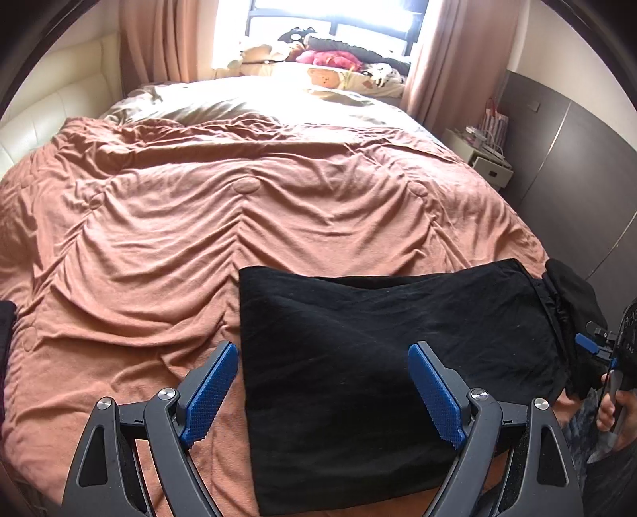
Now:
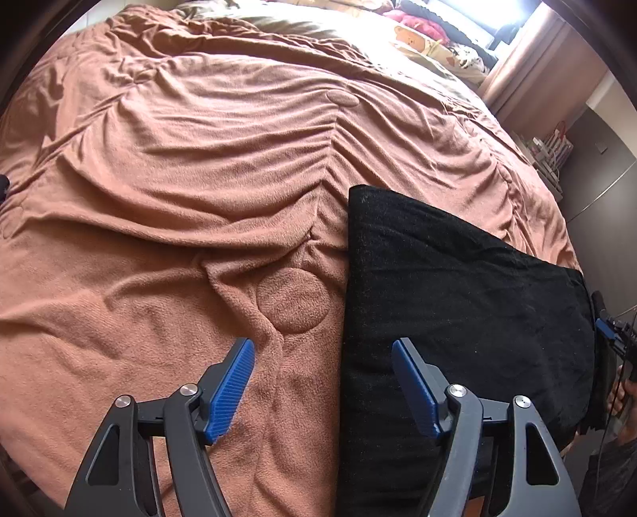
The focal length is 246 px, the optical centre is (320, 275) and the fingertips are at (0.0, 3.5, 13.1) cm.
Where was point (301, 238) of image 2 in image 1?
[213, 327]
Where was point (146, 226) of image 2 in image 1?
[125, 337]
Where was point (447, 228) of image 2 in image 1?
[312, 286]
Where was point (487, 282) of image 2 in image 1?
[364, 325]
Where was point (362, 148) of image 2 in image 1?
[262, 232]
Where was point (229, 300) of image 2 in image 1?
[178, 375]
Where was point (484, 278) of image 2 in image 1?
[360, 322]
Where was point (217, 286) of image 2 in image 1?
[170, 368]
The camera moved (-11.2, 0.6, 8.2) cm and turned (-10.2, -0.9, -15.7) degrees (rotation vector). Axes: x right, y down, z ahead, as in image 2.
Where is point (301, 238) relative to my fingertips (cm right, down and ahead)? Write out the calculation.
Same point in image 1: (213, 327)
Lens distortion: too large to triangulate
Estimated depth ~ 18.8 cm
Right of the camera = (x - centre x) * depth / focal length = (301 - 320) * 18.8 / 246 = -1.5 cm
Down from the camera = (y - centre y) * depth / focal length = (238 - 275) * 18.8 / 246 = -2.8 cm
Offset = (right, down, depth) - fingertips = (-1.5, -2.8, 18.8) - (0.0, 3.5, 13.1) = (-1.5, -6.3, 5.7) cm
If I closed now, would that point be between the fingertips? no
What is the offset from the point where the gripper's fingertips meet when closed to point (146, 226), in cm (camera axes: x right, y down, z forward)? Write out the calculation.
Same point in image 1: (125, 337)
Lens distortion: too large to triangulate
Estimated depth ~ 15.8 cm
Right of the camera ~ -13.9 cm
Down from the camera ~ -4.0 cm
Offset = (right, down, depth) - fingertips = (-13.9, -4.0, 15.8) - (0.0, 3.5, 13.1) = (-13.9, -7.5, 2.7) cm
If I closed now, would that point be between the fingertips? no
